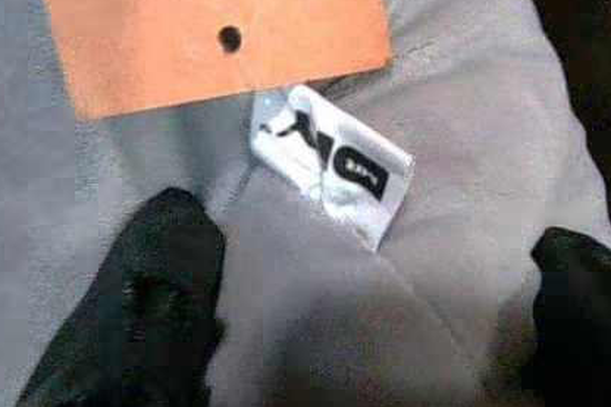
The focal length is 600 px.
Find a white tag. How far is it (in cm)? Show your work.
Position in the image: (328, 153)
Edge pixels: (254, 109), (398, 208)
Apparent size = √((398 - 254)² + (208 - 109)²) = 175 px
Real size ≈ 3.0 cm
Distance = focal length × real size / apparent size = 600 × 3.0 / 175 = 10.3 cm
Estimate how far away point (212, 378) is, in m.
0.081
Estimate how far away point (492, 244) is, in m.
0.094
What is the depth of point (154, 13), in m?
0.084
